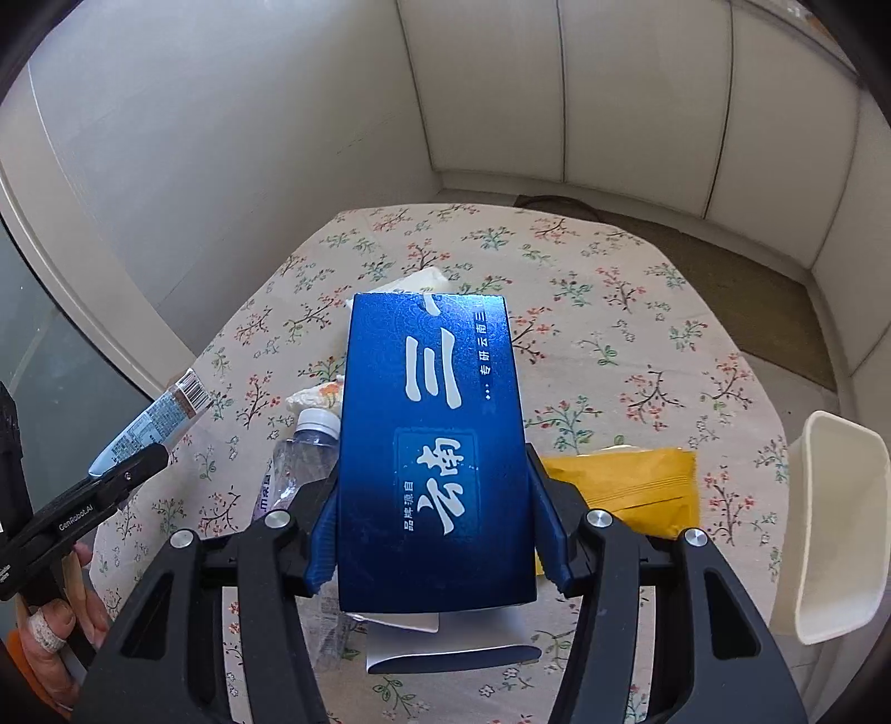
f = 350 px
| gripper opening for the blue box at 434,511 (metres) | 0.05 |
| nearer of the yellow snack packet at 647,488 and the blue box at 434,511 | blue box |
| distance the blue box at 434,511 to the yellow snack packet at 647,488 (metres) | 0.16 |
